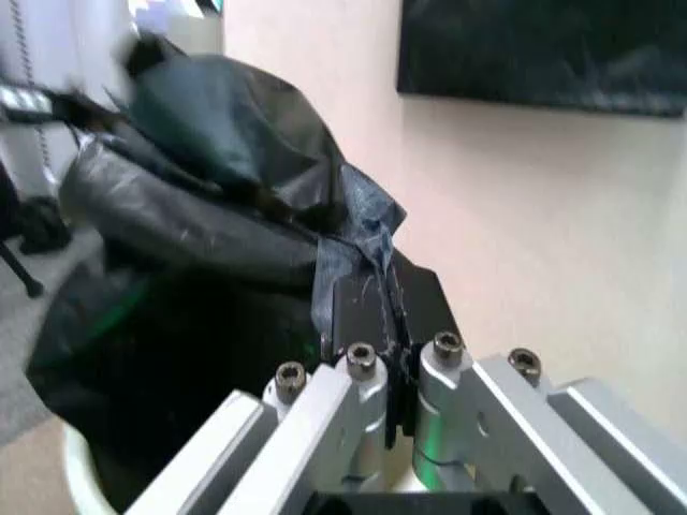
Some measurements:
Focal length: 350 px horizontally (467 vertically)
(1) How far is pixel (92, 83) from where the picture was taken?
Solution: Seen from the camera, pixel (92, 83) lies at a depth of 102.7cm.
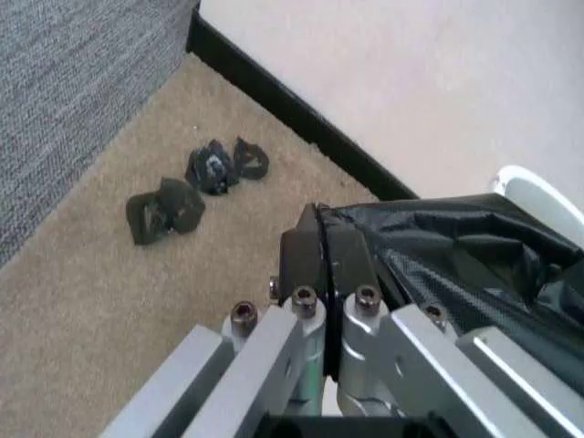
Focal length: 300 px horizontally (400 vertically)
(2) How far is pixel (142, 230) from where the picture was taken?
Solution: Seen from the camera, pixel (142, 230) lies at a depth of 36.4cm.
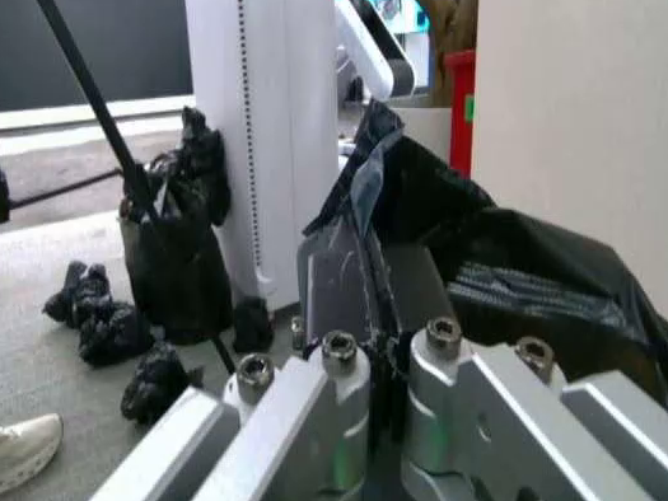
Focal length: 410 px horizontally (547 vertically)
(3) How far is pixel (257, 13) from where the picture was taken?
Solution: Seen from the camera, pixel (257, 13) lies at a depth of 104.8cm.
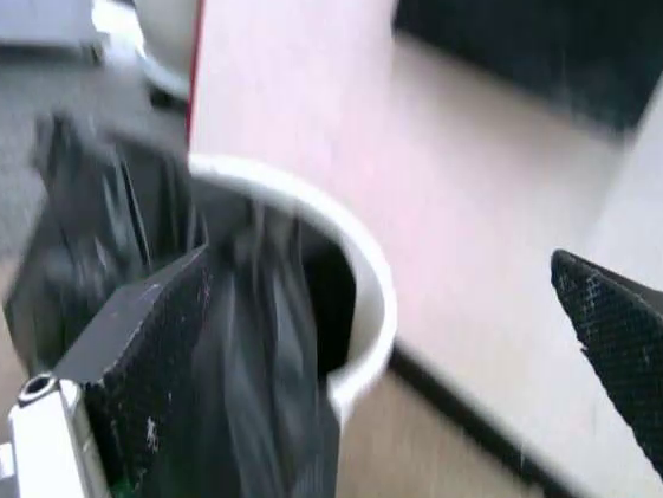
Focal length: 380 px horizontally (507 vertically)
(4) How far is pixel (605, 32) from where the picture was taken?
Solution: Seen from the camera, pixel (605, 32) lies at a depth of 40.3cm.
